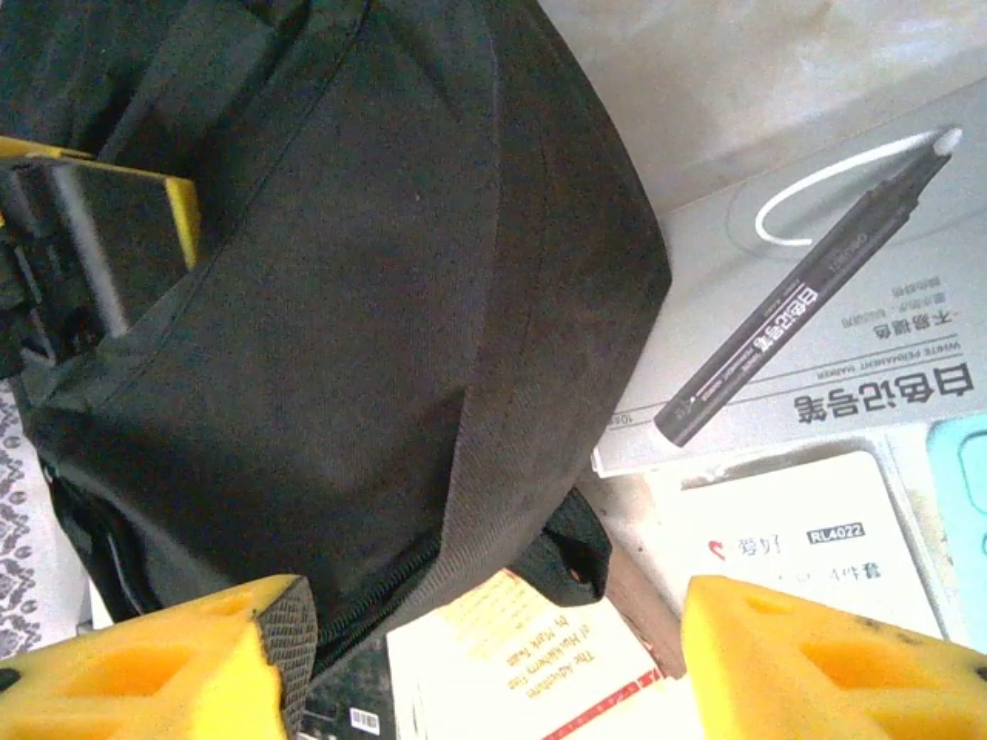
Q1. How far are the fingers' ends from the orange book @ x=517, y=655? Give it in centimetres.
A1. The orange book @ x=517, y=655 is 20.3 cm away.

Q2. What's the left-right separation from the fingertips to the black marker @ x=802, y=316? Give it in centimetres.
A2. Maybe 9.3 cm right.

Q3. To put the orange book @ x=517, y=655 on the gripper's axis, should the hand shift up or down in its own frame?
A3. It's down.

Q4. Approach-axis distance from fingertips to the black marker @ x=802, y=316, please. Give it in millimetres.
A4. 103 mm more.

